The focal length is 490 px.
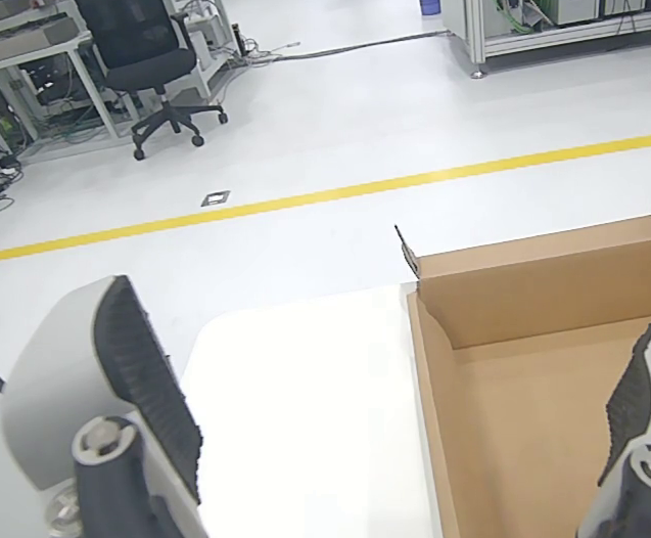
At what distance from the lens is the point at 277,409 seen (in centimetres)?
40.8

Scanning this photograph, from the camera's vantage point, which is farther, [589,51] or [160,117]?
[160,117]

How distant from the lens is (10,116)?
3.96m

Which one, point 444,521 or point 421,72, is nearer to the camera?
point 444,521

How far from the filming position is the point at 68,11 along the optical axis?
3.46m

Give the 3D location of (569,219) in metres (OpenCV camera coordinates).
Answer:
(0.877, -0.182, 1.681)

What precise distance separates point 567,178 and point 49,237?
2.48 m

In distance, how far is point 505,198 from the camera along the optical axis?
6.194 ft

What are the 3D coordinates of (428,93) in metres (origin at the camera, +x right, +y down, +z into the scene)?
(0.622, -1.057, 2.957)

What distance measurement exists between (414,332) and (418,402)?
0.255 ft

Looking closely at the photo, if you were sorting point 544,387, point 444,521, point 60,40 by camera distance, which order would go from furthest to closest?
point 60,40 → point 544,387 → point 444,521

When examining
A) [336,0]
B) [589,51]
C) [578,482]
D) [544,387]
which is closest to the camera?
[578,482]

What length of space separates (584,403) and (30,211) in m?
3.23

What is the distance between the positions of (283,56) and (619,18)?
8.400 feet

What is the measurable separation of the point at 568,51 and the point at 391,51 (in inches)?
53.36

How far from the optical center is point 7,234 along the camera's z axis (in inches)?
109.16

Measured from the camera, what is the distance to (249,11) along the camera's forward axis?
18.340ft

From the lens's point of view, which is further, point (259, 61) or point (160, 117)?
point (259, 61)

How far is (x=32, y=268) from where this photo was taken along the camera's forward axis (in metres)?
2.38

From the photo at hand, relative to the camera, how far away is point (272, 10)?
551.2 cm

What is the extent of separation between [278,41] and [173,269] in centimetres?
328.8

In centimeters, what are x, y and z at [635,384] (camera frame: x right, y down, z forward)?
(6.8, 2.5, 9.9)

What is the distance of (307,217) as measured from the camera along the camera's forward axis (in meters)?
2.14
